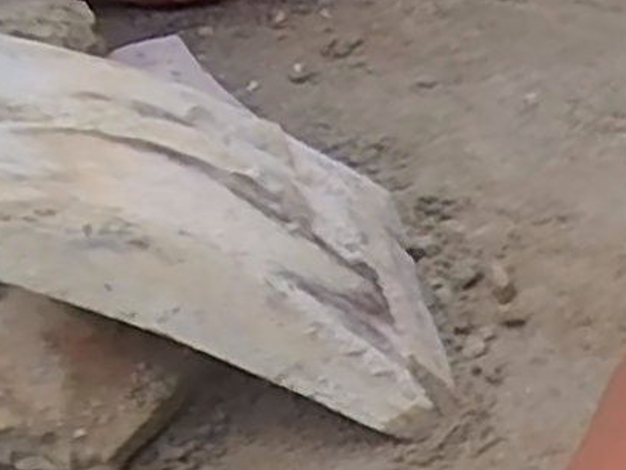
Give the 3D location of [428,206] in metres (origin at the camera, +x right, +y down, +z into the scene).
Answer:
(0.079, -0.019, 0.719)

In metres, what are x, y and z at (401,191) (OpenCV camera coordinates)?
(0.061, -0.030, 0.734)

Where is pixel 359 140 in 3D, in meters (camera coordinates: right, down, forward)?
(0.035, -0.071, 0.794)

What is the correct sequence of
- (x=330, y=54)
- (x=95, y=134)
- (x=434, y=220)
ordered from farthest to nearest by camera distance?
(x=330, y=54)
(x=434, y=220)
(x=95, y=134)

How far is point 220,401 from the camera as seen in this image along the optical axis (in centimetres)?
56.0

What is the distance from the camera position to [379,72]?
0.878 metres

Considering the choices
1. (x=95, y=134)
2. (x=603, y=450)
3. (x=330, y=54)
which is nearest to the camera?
(x=603, y=450)

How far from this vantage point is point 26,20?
691mm

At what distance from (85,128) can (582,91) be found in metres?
0.460

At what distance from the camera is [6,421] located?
1.622 ft

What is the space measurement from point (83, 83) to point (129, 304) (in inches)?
5.71

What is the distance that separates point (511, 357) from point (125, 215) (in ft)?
0.797

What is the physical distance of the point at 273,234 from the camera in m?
0.545

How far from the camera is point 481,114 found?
0.812 meters

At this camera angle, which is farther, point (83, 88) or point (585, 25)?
point (585, 25)

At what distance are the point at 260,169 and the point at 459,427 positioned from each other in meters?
0.178

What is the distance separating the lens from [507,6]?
0.962m

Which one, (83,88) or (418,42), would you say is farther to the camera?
(418,42)

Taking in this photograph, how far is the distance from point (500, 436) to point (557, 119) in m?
0.338

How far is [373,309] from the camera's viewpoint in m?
0.567

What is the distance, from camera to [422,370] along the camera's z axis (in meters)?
0.557

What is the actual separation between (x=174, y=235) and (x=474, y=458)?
0.191m
